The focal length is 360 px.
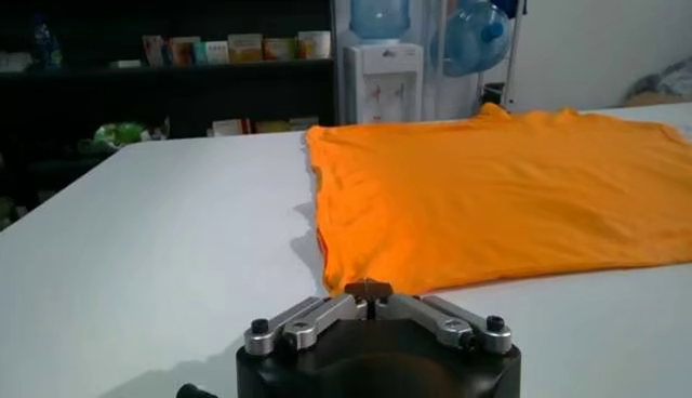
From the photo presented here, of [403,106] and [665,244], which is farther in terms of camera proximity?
[403,106]

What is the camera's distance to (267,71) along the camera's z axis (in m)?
1.737

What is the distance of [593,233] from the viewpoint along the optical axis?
0.304m

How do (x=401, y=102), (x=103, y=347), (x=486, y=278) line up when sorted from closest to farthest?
(x=103, y=347) → (x=486, y=278) → (x=401, y=102)

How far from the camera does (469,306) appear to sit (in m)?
0.237

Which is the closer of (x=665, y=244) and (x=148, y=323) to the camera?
(x=148, y=323)

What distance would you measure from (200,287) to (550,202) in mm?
333

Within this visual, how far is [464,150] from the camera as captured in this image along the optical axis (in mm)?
509

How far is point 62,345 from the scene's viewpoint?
219 mm

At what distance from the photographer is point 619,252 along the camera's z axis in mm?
277

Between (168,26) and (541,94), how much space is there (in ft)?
6.587

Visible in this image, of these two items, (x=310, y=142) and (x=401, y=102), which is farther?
(x=401, y=102)

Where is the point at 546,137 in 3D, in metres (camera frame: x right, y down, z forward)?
(0.307, -0.100, 0.549)

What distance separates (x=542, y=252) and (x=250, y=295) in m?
0.227

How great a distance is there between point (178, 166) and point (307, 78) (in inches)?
54.93

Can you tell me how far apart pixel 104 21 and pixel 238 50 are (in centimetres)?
60.6

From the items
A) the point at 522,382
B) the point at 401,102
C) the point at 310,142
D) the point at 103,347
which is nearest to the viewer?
the point at 522,382

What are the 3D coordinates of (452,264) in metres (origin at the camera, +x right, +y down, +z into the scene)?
(0.080, 0.048, 0.274)

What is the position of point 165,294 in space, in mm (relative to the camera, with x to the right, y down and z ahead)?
(-134, 67, 258)

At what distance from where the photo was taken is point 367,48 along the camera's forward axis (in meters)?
1.438

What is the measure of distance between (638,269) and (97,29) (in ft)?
6.765

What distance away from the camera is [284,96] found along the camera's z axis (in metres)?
1.800

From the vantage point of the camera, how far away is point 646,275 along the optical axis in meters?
0.257
